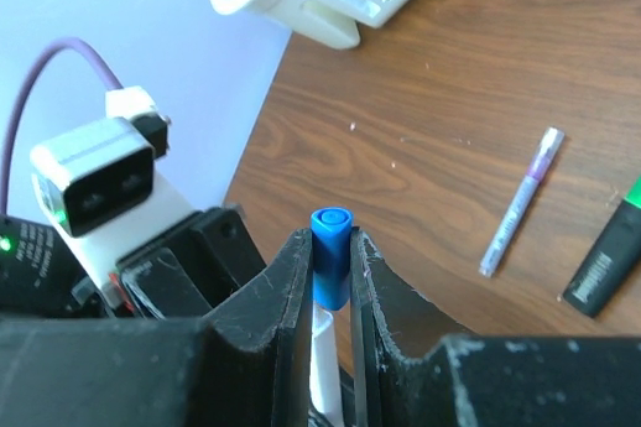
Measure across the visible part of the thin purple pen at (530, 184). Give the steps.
Physical size ≈ 11.8 cm
Edges: (485, 275), (557, 130)
Size in the image = √((557 - 485)² + (275 - 130)²) = 162 px
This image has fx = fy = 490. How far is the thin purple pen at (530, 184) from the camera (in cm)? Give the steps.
Distance = focal length · physical size / size in the image = 490 · 11.8 / 162 = 35.7 cm
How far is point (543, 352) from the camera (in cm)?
3.4
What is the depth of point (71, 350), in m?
0.033
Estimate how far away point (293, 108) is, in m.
0.652
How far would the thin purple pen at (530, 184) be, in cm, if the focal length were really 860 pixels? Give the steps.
Distance = focal length · physical size / size in the image = 860 · 11.8 / 162 = 62.6 cm
